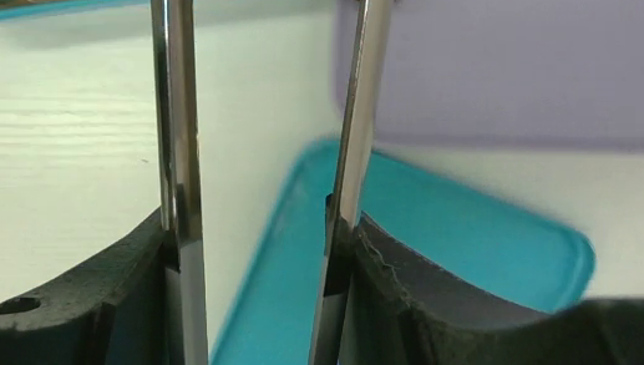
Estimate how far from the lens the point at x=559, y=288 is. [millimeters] Maybe 336 millimeters.
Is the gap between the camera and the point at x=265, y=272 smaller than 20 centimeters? no
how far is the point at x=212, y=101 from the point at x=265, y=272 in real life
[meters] Close to 0.101 meters.
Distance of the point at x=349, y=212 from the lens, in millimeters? The camera is 127 millimeters from the point at x=349, y=212.
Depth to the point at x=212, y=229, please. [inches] Somewhere near 11.7 inches.
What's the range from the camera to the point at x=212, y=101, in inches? About 10.7 inches from the camera.
